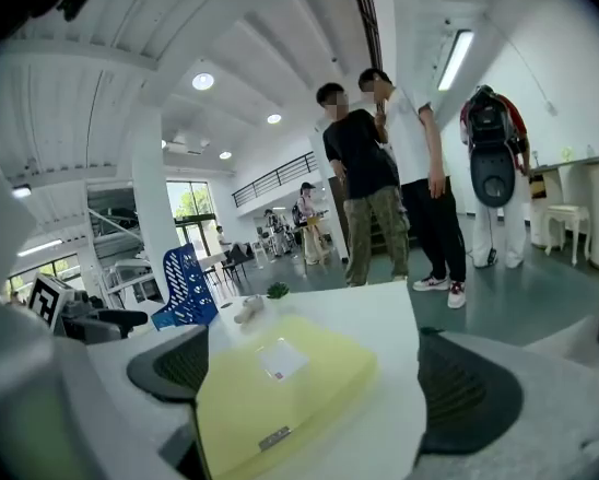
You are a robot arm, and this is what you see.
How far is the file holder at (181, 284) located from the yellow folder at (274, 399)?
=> roughly 56.9 centimeters
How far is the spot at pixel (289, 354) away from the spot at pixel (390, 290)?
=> roughly 32.4 centimeters
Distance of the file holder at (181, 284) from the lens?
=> roughly 54.3 centimeters
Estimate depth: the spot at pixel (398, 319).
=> roughly 28.3 centimeters
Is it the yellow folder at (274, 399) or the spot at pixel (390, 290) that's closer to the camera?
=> the yellow folder at (274, 399)
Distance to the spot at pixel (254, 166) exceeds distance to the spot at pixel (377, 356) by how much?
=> roughly 768.4 centimeters
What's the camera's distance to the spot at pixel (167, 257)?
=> roughly 53.8 centimeters
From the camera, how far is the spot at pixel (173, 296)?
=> roughly 50.8 centimeters
